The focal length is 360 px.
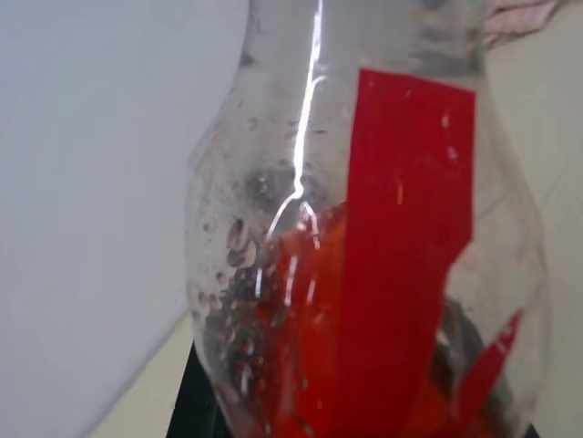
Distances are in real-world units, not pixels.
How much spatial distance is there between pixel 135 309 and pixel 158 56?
39.3cm

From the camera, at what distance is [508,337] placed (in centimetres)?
13.1

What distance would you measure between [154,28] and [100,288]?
40.1cm

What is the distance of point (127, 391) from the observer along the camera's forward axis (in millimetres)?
542

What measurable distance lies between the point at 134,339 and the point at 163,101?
0.374 metres

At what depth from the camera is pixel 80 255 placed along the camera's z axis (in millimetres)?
516

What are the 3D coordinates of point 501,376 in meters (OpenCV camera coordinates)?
(0.071, 0.053, 0.123)

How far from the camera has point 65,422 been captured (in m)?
0.523

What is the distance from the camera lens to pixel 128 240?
1.793ft

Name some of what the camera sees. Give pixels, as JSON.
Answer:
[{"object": "red label", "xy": [410, 210]}]

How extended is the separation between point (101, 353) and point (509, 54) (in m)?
0.704

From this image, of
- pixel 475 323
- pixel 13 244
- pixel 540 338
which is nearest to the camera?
pixel 475 323

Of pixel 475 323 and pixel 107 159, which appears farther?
pixel 107 159

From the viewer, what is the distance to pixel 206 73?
589 millimetres

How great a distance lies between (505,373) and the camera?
0.405 feet

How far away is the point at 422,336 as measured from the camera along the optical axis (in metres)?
0.095

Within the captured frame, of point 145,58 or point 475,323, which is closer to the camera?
point 475,323

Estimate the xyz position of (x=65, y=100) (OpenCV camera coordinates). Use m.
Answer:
(-0.314, -0.164, 0.492)
